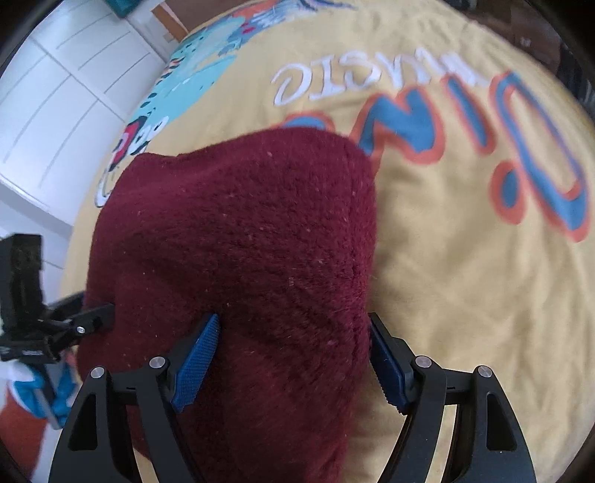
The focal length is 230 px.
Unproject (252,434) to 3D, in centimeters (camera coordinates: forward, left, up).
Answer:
(8.6, 2.0, -8.9)

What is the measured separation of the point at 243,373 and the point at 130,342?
9.1cm

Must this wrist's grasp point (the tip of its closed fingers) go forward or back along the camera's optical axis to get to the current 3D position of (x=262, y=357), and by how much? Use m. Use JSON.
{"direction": "back", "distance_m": 0.028}

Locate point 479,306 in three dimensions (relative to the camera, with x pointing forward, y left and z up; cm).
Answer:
(9.0, -9.9, -2.9)

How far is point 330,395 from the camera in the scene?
0.281 ft

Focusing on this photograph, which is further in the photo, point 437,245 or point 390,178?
point 390,178

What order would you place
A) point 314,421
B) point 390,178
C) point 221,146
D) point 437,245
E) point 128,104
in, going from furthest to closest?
point 128,104 > point 221,146 > point 390,178 > point 437,245 > point 314,421

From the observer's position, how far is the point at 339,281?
97mm

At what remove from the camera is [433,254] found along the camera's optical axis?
4.28 inches

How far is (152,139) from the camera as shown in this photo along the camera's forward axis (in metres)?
0.340

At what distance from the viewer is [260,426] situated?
87 mm

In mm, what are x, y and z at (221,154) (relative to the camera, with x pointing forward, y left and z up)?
(157, 55, 75)

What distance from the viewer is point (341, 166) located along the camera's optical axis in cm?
11.4

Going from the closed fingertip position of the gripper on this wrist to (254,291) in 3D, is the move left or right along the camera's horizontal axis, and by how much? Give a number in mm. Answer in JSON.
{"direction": "left", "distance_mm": 20}

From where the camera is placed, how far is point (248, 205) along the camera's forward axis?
0.115 m

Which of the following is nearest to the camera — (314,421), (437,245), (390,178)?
(314,421)

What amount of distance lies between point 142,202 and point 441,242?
0.207 m

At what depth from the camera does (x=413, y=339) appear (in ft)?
0.321

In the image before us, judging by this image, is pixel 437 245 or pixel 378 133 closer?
pixel 437 245

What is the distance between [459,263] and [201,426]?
16.9 cm

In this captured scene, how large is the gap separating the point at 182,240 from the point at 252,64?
37.9cm

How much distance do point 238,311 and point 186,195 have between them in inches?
3.19

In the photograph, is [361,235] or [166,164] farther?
[166,164]

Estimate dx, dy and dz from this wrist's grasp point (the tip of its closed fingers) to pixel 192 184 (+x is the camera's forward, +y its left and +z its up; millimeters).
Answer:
(7, 67, 82)

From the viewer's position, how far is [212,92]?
306 millimetres

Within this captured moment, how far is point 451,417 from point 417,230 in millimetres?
108

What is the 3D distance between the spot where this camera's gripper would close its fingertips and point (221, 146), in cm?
13.9
